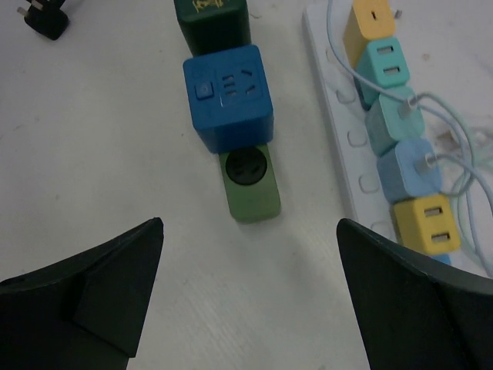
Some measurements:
Question: 1 inch: is the blue plug cube at 232,109 wider than that?
Answer: yes

